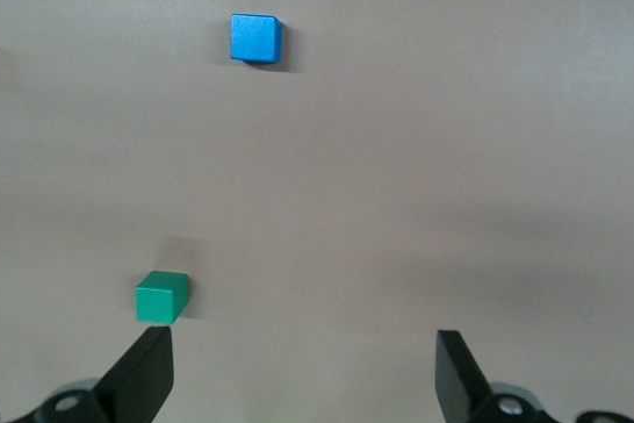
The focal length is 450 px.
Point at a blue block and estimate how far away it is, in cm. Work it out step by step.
Location: (254, 33)
Edge pixels: (231, 37), (281, 40)
Span in the image = sqrt((281 - 231)^2 + (40 - 37)^2) = 50 px
Real span: about 5.6 cm
Distance from the camera = focal length * real span / span in the image = 450 * 5.6 / 50 = 50.4 cm
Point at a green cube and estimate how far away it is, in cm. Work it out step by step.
Location: (164, 291)
Edge pixels: (136, 297), (187, 297)
Span in the image = 187 - 136 = 51 px
Real span: about 6.4 cm
Distance from the camera = focal length * real span / span in the image = 450 * 6.4 / 51 = 56.5 cm
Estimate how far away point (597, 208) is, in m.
0.579
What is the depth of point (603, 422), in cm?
9.7
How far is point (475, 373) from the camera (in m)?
0.118
